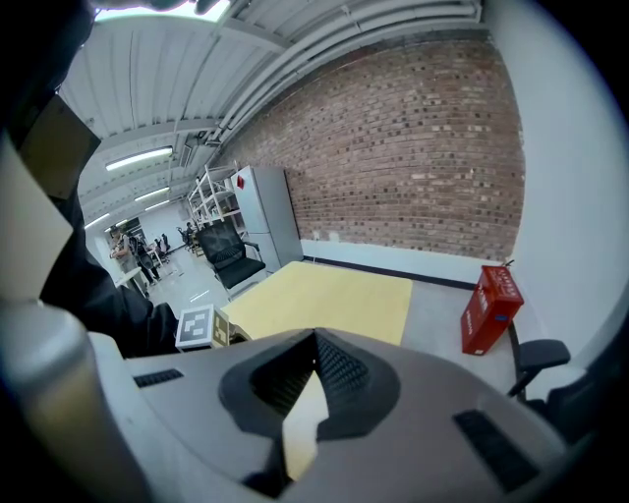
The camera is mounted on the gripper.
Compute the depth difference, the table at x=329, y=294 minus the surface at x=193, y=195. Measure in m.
-2.42
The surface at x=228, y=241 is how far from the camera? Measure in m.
1.61
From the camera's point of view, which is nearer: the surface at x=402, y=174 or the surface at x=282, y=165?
surface at x=402, y=174
